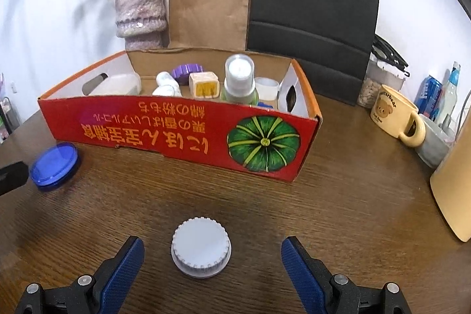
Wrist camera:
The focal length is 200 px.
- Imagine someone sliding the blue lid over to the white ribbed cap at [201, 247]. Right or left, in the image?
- Right.
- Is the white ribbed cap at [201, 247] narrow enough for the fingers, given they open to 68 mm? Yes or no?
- Yes.
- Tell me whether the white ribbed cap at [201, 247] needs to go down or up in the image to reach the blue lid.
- Up.
